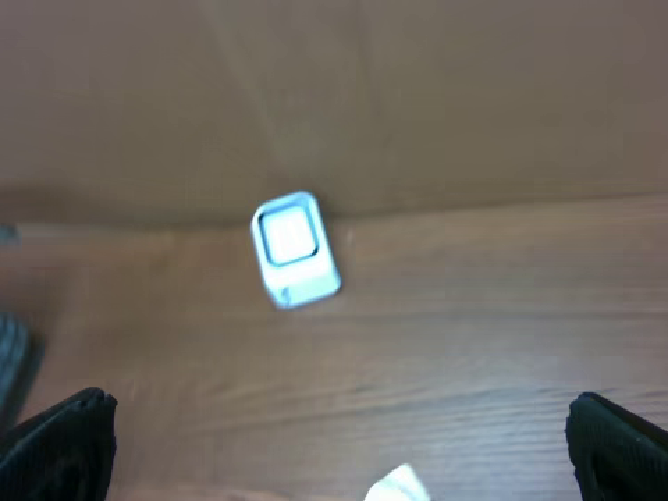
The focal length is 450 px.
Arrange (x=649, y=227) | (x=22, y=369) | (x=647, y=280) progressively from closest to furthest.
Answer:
(x=647, y=280) < (x=649, y=227) < (x=22, y=369)

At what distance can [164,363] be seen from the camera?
62.7 centimetres

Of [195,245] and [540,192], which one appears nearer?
[540,192]

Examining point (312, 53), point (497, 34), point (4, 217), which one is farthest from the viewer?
point (4, 217)

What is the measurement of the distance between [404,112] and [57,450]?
485 millimetres

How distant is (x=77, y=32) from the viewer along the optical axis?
470mm

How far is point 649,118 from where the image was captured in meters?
0.47

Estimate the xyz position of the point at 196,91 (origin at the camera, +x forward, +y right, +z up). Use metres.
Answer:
(0.517, -0.155, 0.181)

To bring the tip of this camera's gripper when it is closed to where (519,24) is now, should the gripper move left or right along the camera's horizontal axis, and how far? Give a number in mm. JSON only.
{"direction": "right", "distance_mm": 167}

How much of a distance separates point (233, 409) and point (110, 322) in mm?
262

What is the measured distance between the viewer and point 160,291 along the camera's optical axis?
69.7cm

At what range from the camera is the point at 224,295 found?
659mm

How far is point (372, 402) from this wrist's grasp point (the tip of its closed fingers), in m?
0.45

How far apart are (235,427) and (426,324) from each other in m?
0.26

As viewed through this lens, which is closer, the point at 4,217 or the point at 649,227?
the point at 649,227

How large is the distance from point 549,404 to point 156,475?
0.46 meters

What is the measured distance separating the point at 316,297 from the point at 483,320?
0.22 metres

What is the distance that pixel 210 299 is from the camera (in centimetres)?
66.3

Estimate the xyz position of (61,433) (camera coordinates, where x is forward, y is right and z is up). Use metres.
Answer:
(0.077, -0.045, -0.031)

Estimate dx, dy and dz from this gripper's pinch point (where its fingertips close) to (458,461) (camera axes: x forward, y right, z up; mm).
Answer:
(371, 127, -186)

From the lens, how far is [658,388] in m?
0.45

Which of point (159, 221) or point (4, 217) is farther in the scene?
point (4, 217)

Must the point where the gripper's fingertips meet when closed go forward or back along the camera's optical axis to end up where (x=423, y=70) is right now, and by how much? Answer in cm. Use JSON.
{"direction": "forward", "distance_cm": 36.1}

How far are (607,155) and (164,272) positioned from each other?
0.64 m

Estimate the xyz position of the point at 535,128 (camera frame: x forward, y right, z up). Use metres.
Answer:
(0.503, 0.230, 0.139)

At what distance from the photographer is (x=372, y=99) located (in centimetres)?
49.5

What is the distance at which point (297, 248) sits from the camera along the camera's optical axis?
580 millimetres
